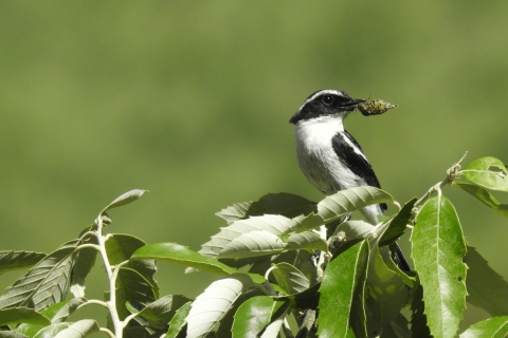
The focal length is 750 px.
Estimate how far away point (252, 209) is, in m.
0.352
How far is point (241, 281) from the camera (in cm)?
28.3
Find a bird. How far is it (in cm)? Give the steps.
Pixel: (336, 150)
Opposite edges: (308, 97), (405, 270)
Apparent size = √((405 - 308)² + (270 - 97)²) = 198 px
Real size ≈ 13.0 cm
Distance from the camera = focal length × real size / apparent size = 750 × 13.0 / 198 = 49.2 cm
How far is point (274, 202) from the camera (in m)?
0.358
